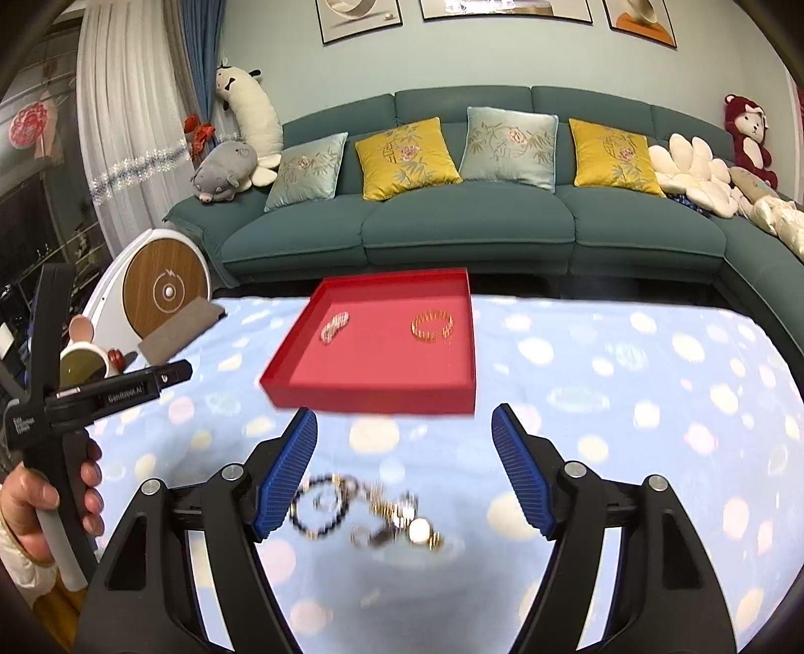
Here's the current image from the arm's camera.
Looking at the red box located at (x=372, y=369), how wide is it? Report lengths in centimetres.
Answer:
around 26cm
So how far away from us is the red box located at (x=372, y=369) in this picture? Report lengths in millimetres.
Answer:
around 391mm
